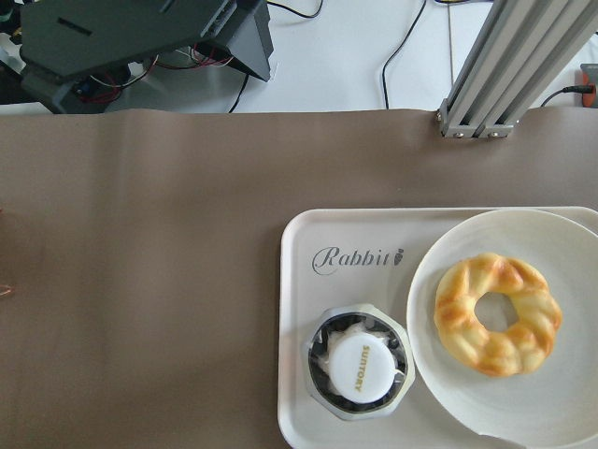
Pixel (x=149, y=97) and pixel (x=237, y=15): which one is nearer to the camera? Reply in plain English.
Pixel (x=237, y=15) is nearer the lens.
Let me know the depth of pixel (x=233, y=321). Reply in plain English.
Estimated at 16.4 in.
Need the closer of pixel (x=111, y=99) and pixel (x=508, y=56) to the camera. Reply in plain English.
The closer one is pixel (x=508, y=56).
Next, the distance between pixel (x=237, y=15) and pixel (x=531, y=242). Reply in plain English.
That's roughly 15.0 in.
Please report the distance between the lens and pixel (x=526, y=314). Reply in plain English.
Looks like 14.5 in.
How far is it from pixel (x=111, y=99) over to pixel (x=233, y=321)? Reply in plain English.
Best guess: 14.7 in.
